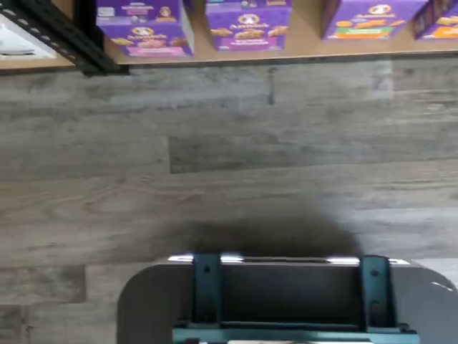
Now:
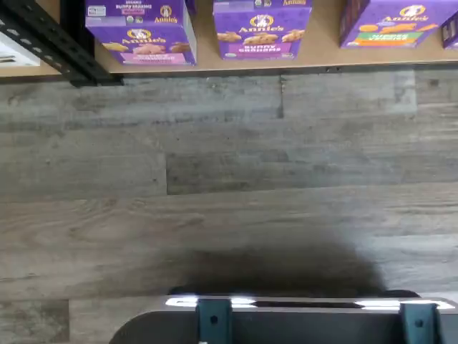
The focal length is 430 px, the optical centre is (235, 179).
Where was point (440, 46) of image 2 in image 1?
[412, 39]
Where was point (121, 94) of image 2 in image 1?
[128, 83]
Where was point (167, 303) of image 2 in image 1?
[169, 259]
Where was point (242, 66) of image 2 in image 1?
[236, 57]
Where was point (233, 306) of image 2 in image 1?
[223, 260]
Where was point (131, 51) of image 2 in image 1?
[136, 46]
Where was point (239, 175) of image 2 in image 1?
[234, 155]
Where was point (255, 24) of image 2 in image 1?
[244, 21]
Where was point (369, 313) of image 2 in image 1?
[334, 266]
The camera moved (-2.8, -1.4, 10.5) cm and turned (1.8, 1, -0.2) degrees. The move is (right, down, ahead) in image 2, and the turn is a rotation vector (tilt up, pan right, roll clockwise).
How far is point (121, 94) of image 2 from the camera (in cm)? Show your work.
In image 1: (128, 83)
Lens distortion: small
Corrected for the turn = (128, 83) rotated by (-1.8, -1, 0.2) degrees = (121, 96)
Parallax in y = 96 - 94 = 2 px, too small to triangulate
Depth ≈ 88.0 cm
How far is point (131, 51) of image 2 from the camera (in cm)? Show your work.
In image 1: (136, 46)
Lens distortion: small
Corrected for the turn = (136, 46) rotated by (-1.8, -1, 0.2) degrees = (129, 60)
Parallax in y = 60 - 51 = 9 px, too small to triangulate
Depth ≈ 71.4 cm
